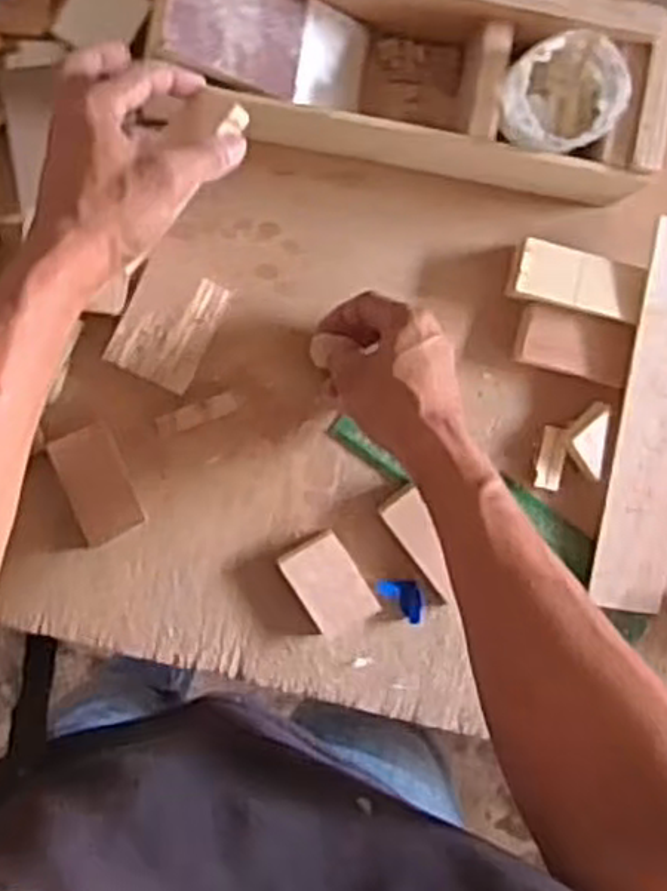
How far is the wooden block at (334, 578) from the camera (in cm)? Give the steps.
Endpoints: (302, 542), (357, 630)
Real size ≈ 6.9 cm
Size in pixels = √((357 − 302)² + (630 − 542)²) = 104 px
Focal length ≈ 1020 px
Distance = focal length × real size / size in pixels = 1020 × 6.9 / 104 = 67.7 cm
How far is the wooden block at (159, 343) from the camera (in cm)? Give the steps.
Endpoints: (206, 277), (153, 385)
Real size ≈ 7.9 cm
Size in pixels = √((206 − 153)² + (385 − 277)²) = 120 px
Distance = focal length × real size / size in pixels = 1020 × 7.9 / 120 = 67.2 cm
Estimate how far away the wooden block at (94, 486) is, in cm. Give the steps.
Endpoints: (73, 431), (119, 537)
Real size ≈ 7.6 cm
Size in pixels = √((119 − 73)² + (537 − 431)²) = 116 px
Distance = focal length × real size / size in pixels = 1020 × 7.6 / 116 = 66.8 cm
